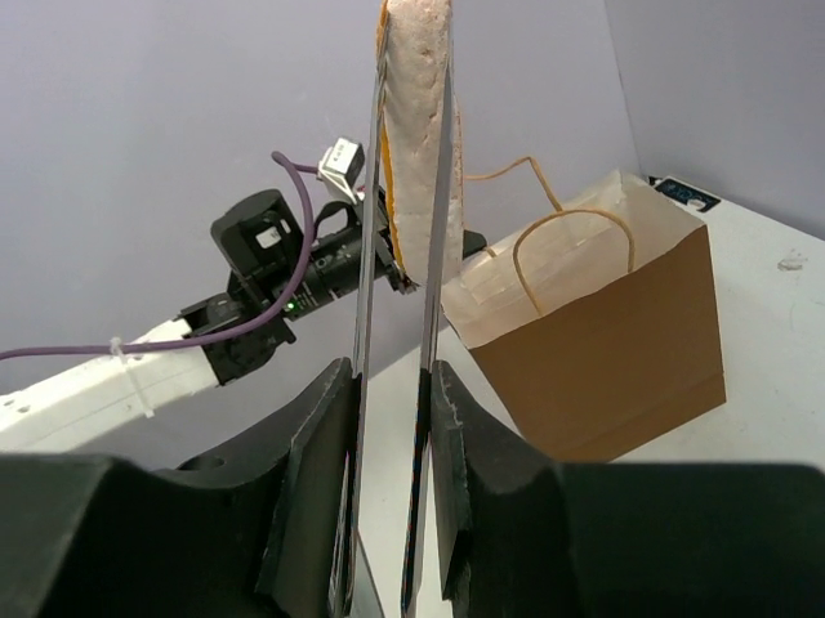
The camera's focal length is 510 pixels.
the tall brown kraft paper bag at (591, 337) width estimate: 8.1in
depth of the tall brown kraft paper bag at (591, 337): 16.8in
